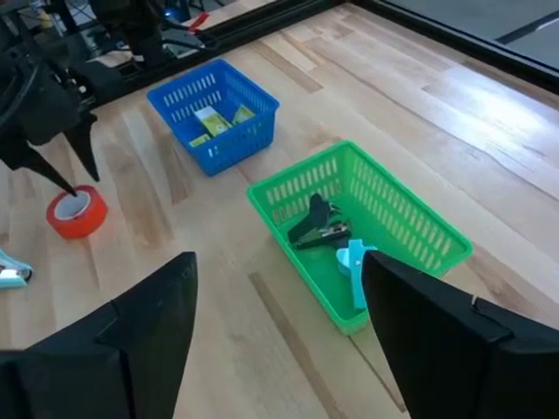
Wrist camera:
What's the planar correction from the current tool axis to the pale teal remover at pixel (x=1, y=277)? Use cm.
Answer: Move 26.7 centimetres to the left and 14.5 centimetres down.
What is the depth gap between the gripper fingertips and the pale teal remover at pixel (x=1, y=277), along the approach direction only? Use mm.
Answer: Approx. 237 millimetres.
